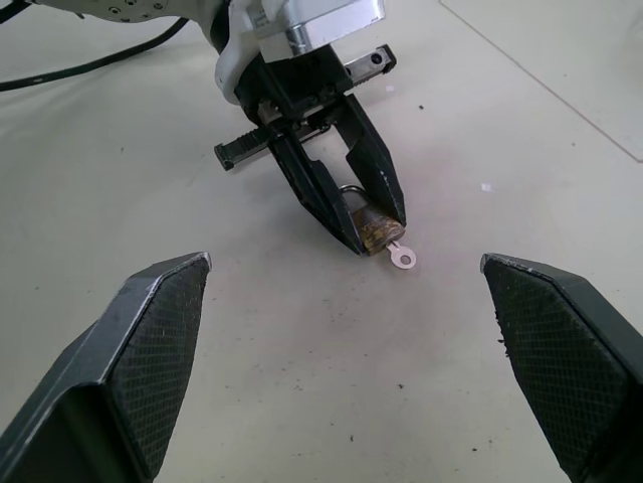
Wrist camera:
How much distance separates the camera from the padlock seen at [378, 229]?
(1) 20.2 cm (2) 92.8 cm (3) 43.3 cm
(1) 20.2 cm
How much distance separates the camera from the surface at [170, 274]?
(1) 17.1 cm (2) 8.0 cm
(2) 8.0 cm
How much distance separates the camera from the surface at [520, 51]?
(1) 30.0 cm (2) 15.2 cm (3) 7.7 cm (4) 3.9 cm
(1) 30.0 cm
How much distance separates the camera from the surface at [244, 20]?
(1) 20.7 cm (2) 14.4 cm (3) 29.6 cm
(2) 14.4 cm
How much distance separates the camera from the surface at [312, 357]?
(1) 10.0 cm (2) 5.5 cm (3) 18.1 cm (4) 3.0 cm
(3) 18.1 cm
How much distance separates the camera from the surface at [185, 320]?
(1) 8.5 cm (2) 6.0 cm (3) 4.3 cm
(1) 8.5 cm
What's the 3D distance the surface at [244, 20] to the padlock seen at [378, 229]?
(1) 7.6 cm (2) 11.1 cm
(2) 11.1 cm
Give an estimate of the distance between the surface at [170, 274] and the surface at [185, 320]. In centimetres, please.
1.2 cm
